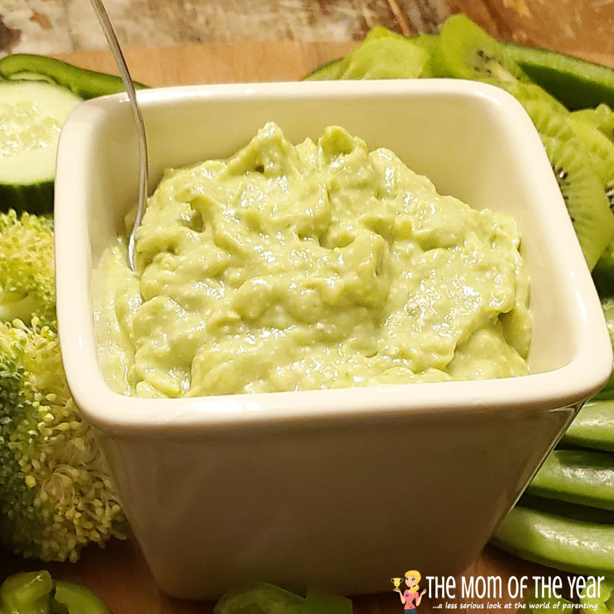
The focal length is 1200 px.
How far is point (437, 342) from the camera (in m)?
0.209
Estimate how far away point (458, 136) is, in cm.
24.5
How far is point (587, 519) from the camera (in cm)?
24.6
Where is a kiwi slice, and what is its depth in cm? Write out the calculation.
Position in the image: (473, 54)
Edge pixels: (439, 37), (528, 81)
Size in pixels = sqrt((528 - 439)^2 + (81 - 37)^2) = 99 px
Physical size ≈ 2.6 cm
Distance = focal length * physical size / size in pixels = 1200 * 2.6 / 99 = 31.5 cm
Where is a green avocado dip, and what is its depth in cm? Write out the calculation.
Position in the image: (310, 279)
Edge pixels: (92, 288), (525, 270)
Size in pixels = sqrt((525 - 92)^2 + (288 - 270)^2) = 433 px
Physical size ≈ 7.8 cm
Distance = focal length * physical size / size in pixels = 1200 * 7.8 / 433 = 21.6 cm
